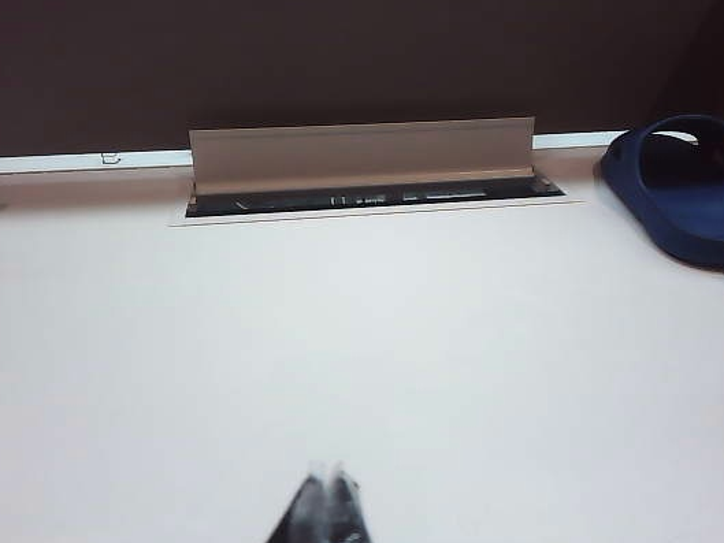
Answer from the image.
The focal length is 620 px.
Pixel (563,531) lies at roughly 0.281 m from the camera.
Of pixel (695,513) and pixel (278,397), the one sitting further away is pixel (278,397).
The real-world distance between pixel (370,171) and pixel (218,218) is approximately 0.177 m.
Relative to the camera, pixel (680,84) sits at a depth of 0.690 m.
